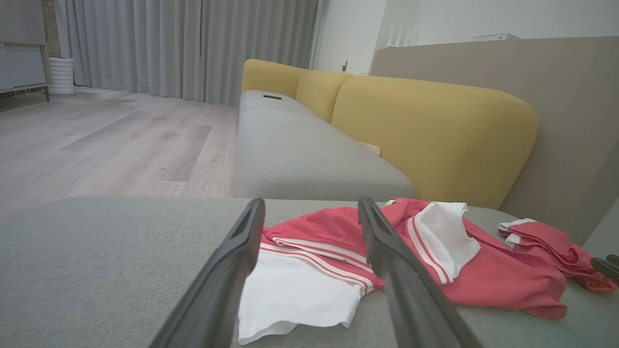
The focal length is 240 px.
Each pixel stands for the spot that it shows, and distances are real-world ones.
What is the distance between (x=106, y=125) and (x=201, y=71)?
6.018 ft

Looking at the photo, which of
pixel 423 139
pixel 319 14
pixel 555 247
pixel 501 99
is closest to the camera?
pixel 555 247

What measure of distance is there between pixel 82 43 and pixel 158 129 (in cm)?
218.1

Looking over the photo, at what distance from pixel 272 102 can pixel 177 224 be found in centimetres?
156.2

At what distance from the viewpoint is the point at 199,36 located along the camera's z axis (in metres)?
3.007

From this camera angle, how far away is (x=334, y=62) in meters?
2.570

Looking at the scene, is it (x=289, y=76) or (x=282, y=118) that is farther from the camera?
(x=289, y=76)

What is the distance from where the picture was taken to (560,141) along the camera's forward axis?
707 mm

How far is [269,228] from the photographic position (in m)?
0.326

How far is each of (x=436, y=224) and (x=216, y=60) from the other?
3652 mm

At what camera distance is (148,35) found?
2847mm

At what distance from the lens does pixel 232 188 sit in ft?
3.991

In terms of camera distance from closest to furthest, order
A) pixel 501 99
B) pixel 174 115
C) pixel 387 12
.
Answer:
1. pixel 501 99
2. pixel 387 12
3. pixel 174 115

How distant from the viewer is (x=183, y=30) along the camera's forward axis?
2.937 m

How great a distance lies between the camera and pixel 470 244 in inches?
13.06

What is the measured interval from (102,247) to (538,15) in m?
1.665

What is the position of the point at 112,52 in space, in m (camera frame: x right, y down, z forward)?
(-2.458, -1.653, 2.828)

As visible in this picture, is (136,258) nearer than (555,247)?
Yes

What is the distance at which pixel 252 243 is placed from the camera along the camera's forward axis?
0.083 m

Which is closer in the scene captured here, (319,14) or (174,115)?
(174,115)

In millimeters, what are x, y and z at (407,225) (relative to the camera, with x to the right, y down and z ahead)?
(143, 60, 344)

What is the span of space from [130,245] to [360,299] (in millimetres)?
277

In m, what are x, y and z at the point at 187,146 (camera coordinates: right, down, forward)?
(-0.856, -0.270, 1.650)
